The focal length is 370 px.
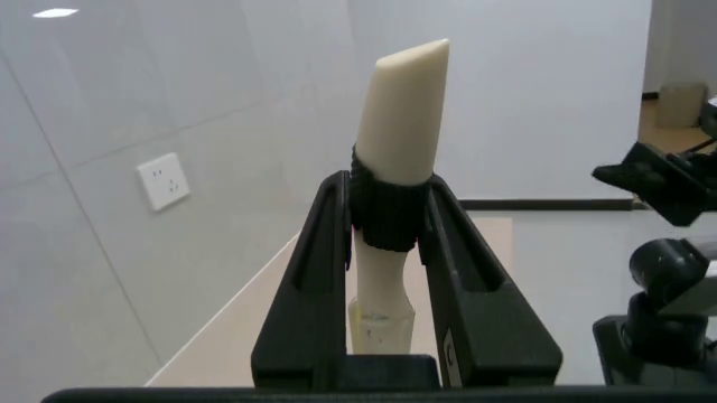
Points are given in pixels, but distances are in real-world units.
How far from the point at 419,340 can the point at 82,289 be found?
1.816ft

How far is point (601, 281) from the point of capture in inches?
71.67

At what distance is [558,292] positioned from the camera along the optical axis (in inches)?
70.92

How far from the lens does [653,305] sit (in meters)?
0.481

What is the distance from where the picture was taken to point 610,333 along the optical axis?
0.573 meters

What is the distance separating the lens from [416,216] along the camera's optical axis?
105 mm

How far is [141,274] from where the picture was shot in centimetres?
65.0

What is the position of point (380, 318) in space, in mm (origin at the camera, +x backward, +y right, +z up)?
(-130, 8, -39)

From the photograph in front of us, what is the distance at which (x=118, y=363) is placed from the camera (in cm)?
61.2

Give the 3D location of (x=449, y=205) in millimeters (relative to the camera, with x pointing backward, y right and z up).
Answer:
(-99, 25, 1)

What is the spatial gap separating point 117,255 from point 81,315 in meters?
0.101

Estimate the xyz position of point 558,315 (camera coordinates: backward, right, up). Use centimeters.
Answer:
(-168.0, 92.5, -48.8)

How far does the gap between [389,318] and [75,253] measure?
1.943ft

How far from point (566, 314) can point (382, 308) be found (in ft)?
6.154

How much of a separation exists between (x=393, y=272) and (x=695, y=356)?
59.1 centimetres

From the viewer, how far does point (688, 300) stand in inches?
17.61

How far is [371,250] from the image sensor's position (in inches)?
4.44
